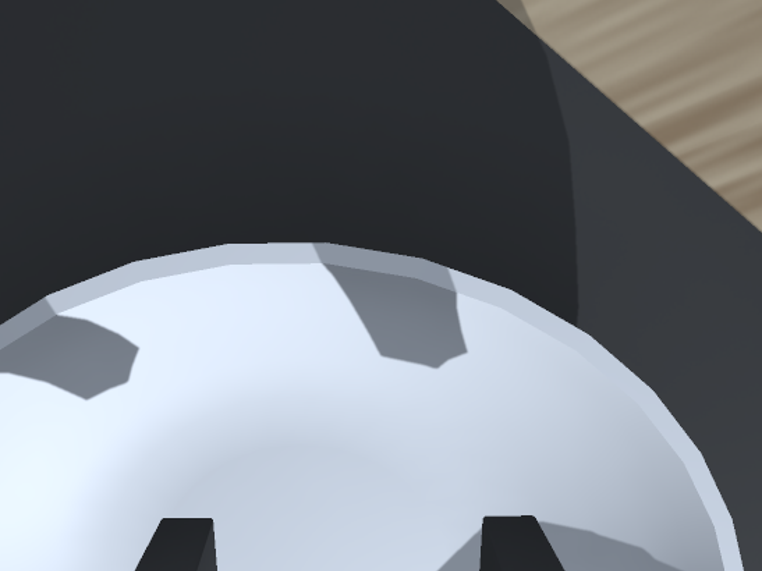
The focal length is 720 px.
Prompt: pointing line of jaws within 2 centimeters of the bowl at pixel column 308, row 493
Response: yes

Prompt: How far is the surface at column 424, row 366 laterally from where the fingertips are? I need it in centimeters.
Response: right: 1.4 centimeters

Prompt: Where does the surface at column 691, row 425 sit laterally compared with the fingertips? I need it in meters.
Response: right: 0.073 meters

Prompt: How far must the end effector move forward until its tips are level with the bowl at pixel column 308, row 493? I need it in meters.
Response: 0.028 meters

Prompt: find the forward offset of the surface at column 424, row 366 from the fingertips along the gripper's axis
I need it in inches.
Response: 0.8 inches

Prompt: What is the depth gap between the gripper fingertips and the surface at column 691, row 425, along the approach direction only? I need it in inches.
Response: 1.3 inches

